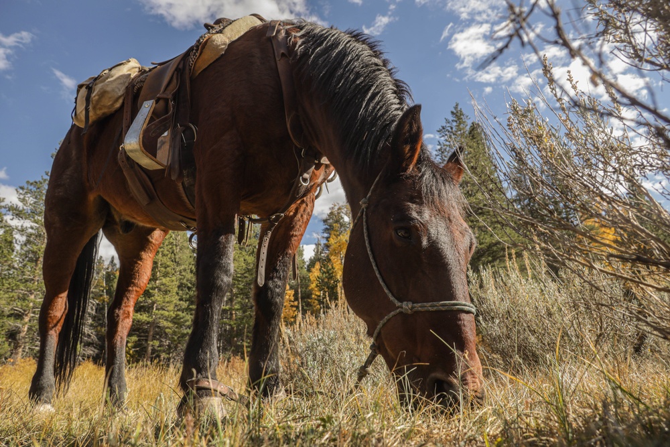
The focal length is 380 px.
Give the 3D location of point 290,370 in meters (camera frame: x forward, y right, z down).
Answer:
(4.79, -0.57, 1.87)

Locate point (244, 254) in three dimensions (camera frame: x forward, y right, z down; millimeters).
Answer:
(24797, -5995, 2035)

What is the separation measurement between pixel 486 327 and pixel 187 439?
6458 mm

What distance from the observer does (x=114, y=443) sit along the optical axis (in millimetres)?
1025

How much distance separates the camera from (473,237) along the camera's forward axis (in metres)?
2.14

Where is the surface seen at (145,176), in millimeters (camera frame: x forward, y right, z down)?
(2871, -1452, -359)

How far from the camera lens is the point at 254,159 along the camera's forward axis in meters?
2.43

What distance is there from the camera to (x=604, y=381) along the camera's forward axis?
1.72 meters

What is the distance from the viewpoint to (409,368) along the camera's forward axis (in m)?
1.89

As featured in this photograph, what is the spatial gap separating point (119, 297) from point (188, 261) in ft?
90.5

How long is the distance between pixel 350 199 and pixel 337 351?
326cm

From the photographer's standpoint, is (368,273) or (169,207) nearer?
(368,273)

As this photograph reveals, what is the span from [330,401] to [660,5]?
71.7 inches

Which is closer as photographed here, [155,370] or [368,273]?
[368,273]

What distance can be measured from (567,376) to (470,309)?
0.84 metres

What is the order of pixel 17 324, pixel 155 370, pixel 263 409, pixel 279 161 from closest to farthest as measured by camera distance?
1. pixel 263 409
2. pixel 279 161
3. pixel 155 370
4. pixel 17 324

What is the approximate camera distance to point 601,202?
1632mm

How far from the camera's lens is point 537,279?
661 cm

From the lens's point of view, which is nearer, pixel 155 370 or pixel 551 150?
pixel 551 150

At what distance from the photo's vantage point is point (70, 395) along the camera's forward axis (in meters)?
4.13

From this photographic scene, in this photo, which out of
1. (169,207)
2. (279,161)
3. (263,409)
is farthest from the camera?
(169,207)

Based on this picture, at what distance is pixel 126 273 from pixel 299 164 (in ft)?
9.47

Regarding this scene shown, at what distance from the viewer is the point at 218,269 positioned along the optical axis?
83.1 inches
